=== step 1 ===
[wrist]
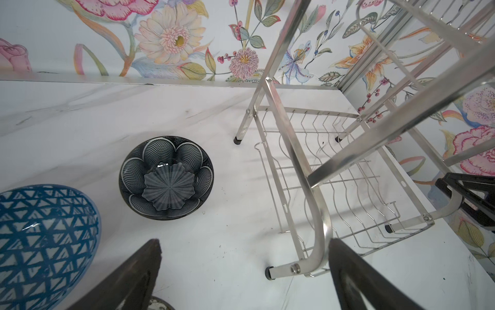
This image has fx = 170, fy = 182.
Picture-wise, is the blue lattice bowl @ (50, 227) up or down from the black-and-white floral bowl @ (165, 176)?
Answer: Down.
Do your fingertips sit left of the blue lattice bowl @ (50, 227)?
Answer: No.
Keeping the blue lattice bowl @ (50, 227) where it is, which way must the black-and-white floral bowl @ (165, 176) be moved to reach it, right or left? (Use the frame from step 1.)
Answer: Left.
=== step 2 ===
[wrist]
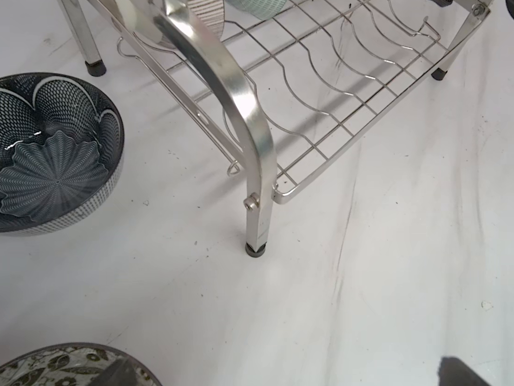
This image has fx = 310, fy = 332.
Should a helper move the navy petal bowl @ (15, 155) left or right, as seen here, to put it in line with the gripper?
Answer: Right.
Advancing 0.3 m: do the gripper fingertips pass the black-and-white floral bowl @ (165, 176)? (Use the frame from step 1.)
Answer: Yes.
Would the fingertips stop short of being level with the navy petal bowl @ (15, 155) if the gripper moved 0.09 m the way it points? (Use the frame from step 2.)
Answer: Yes.
